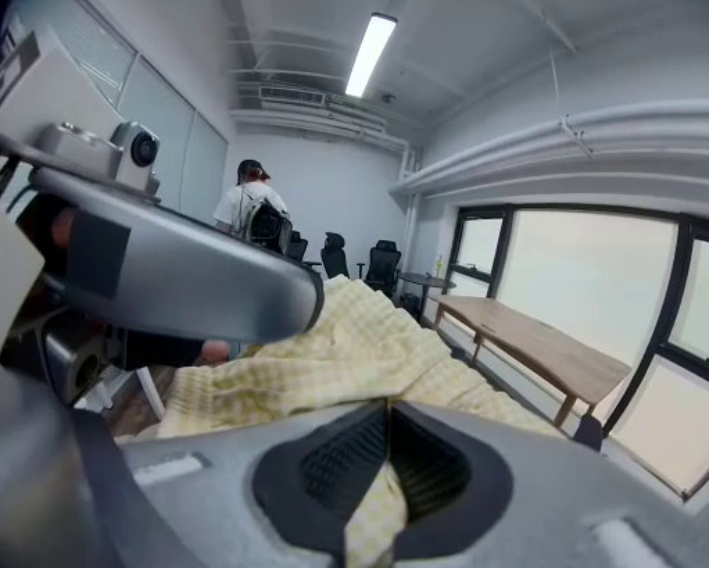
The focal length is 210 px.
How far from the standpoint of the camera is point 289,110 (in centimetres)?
274.1

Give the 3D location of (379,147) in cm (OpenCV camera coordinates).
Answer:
(39.6, -248.3, 346.5)

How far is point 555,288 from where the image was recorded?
1.48 m

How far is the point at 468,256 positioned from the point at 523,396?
79.42 inches

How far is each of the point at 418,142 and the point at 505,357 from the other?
3.77 meters

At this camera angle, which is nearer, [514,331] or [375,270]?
[514,331]

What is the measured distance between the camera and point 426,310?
10.999ft

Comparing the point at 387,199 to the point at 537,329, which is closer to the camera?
the point at 537,329

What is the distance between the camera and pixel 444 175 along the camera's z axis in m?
2.25

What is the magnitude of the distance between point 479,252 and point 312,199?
278.6 centimetres

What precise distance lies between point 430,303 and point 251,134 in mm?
4207

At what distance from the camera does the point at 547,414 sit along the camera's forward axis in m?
1.22

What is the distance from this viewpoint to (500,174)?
182.4cm

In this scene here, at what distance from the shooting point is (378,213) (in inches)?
146.79

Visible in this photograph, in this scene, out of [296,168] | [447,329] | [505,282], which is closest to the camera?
[505,282]

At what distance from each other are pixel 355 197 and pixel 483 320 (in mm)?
3058

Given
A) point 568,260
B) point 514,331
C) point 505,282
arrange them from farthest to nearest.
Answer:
1. point 505,282
2. point 568,260
3. point 514,331

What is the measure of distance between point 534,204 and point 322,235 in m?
3.14

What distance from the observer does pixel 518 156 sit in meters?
1.28

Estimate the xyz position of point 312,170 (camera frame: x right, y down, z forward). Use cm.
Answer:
(-74.0, -193.9, 338.9)

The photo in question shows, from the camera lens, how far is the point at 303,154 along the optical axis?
3304mm

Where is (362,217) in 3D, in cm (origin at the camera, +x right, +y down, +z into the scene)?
(13.5, -120.0, 370.5)
